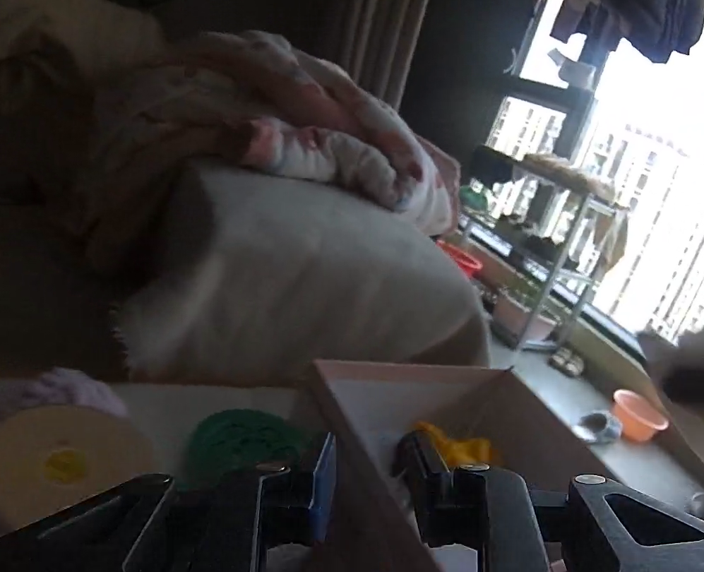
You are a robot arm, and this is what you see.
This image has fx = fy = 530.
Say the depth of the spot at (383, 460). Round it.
0.4m
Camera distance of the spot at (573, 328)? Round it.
2.3m
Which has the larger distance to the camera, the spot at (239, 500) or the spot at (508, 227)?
the spot at (508, 227)
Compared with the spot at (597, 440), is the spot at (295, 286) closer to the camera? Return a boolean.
true
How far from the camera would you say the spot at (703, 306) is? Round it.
2.0m
